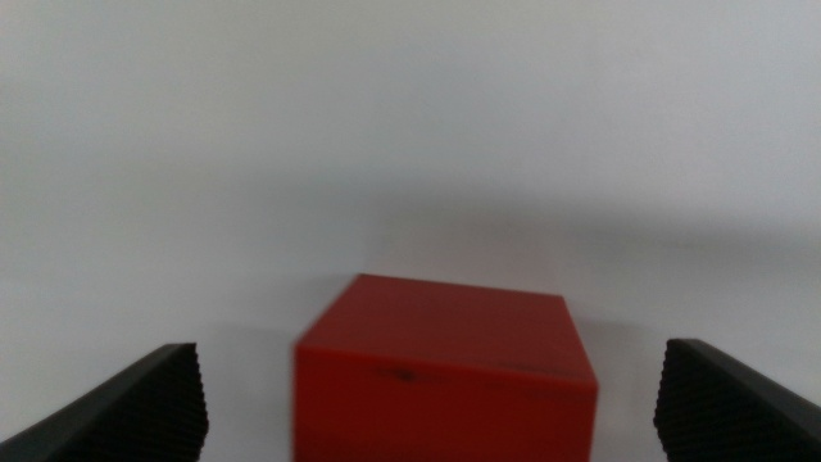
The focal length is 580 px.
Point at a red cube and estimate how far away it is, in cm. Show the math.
Location: (443, 372)
Endpoints: (294, 368), (592, 368)
Apparent size = 592 − 294 = 298 px
Real size ≈ 6.0 cm
Depth = focal length × real size ÷ apparent size = 580 × 6.0 ÷ 298 = 11.7 cm
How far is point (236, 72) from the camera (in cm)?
14.4
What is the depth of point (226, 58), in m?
0.14
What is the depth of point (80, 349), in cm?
16.4
